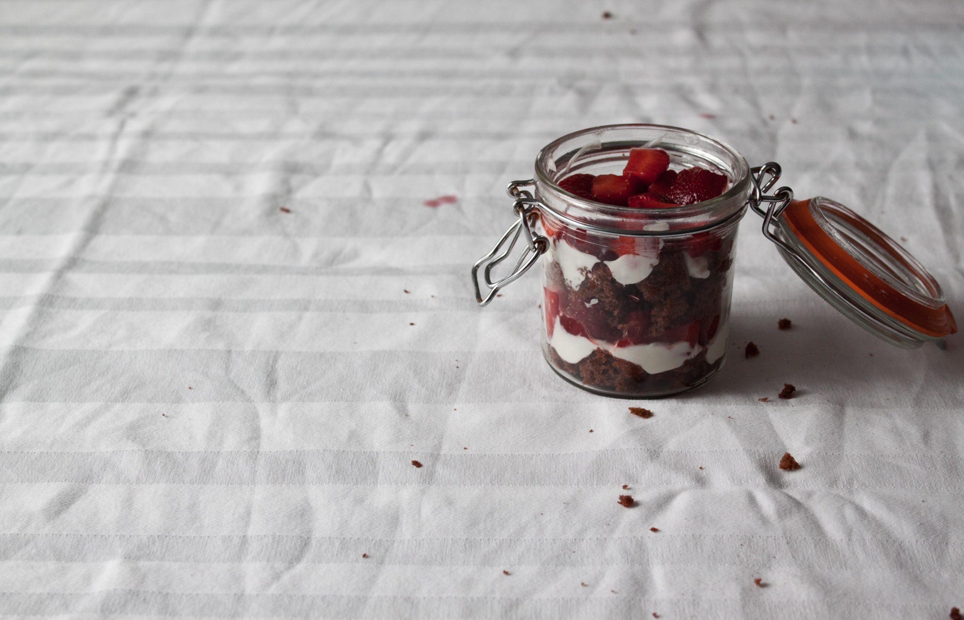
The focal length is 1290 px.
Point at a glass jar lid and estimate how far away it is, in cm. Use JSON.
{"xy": [862, 272], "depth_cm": 51.2}
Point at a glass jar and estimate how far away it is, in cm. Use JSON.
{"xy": [684, 263], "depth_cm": 49.6}
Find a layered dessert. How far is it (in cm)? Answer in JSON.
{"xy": [638, 285], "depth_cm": 49.5}
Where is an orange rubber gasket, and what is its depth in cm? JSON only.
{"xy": [864, 276], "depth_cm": 51.2}
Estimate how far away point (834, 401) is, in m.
0.534
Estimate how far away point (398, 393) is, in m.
0.547
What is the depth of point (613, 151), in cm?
55.5
